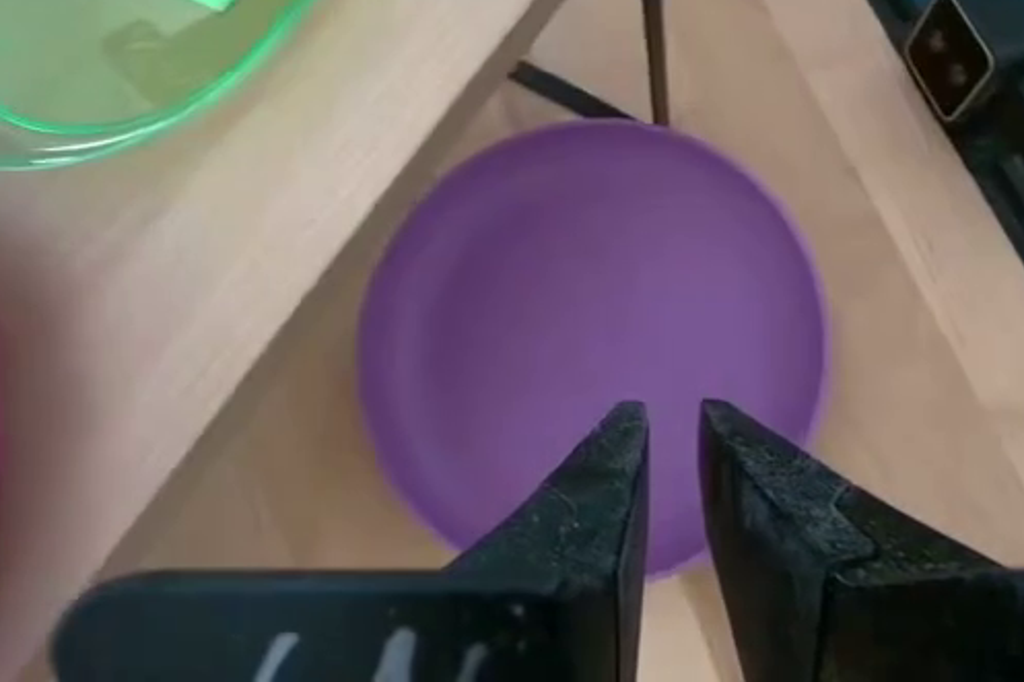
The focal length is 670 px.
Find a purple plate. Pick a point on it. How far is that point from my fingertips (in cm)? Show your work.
Where the fingertips would meet: pixel (672, 434), depth ≈ 11.0 cm
Purple plate: pixel (588, 312), depth ≈ 29.3 cm
Forward = object depth - fingertip depth = 29.3 - 11.0 = 18.3 cm
Right of the fingertips ≈ -2.0 cm
Down from the fingertips ≈ -2.2 cm
Straight-line distance = √(forward² + right² + down²) = √(18.3² + (-2.0)² + (-2.2)²) = 18.5 cm
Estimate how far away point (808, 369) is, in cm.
26.2
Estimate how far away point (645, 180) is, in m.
0.29
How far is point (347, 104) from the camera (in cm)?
17.0
